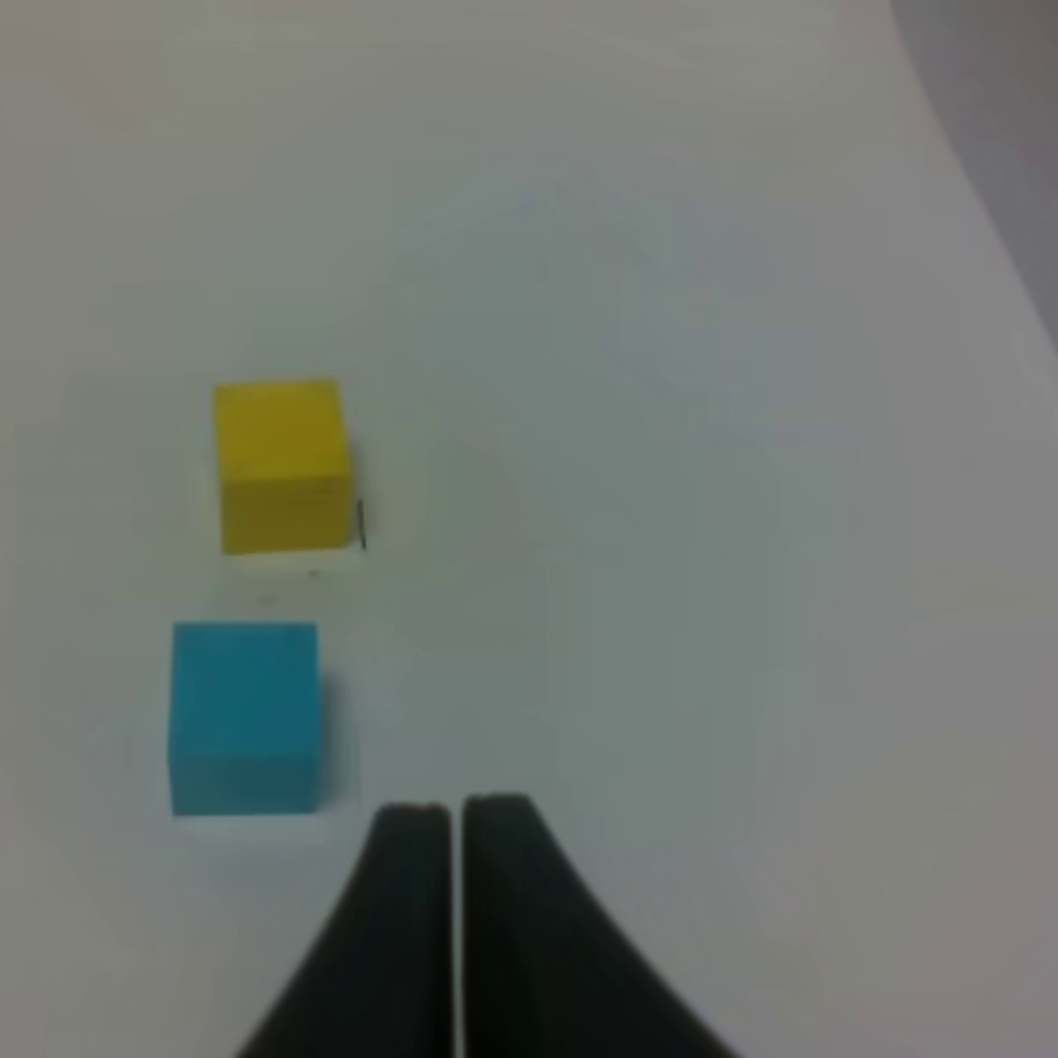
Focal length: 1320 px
Prompt: width of the yellow block @ <281, 459>, in m? Digits only.
Response: 0.041

Prompt: Hey, how wide's the blue block @ <243, 715>, in m? Digits only.
Response: 0.041

Prompt: Could you estimate how far the blue block @ <243, 715> is from the camera, in m? Digits only.
Response: 0.351

